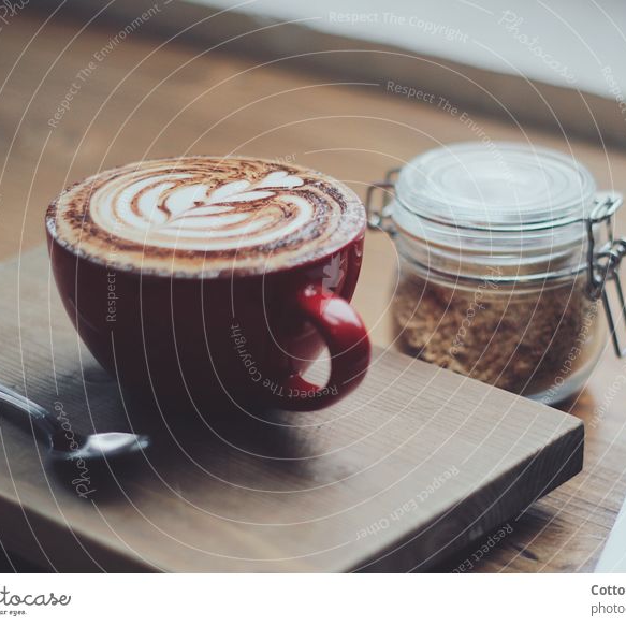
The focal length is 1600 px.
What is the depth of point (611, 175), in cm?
86.6
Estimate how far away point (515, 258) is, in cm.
64.9
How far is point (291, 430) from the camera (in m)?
0.594
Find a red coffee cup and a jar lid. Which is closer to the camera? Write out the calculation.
Red coffee cup: at (216, 324), depth ~ 55.5 cm
Jar lid: at (495, 187), depth ~ 66.7 cm
Comparison: 55.5 < 66.7
Closer: red coffee cup
